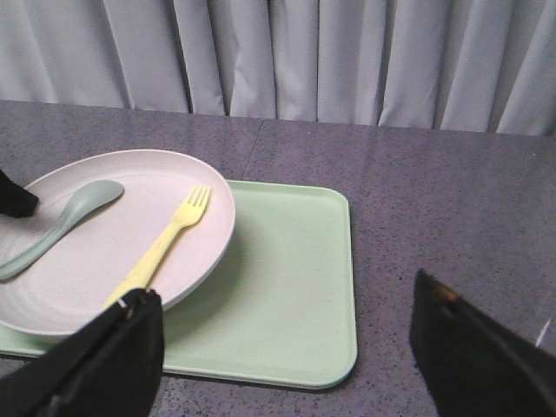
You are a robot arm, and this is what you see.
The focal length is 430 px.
How far away along the pointing direction is the small pale-yellow plastic fork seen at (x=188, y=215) from the gripper fingertips? Give it in cm. A rough figure will do.
Roughly 32 cm.
does the grey-green rounded plastic spoon fall within 20 cm of gripper tips
Yes or no?
No.
The gripper needs to line up with the small pale-yellow plastic fork; what side-to-side move does that take? Give it in cm. A rough figure will do.
Left by 10 cm.
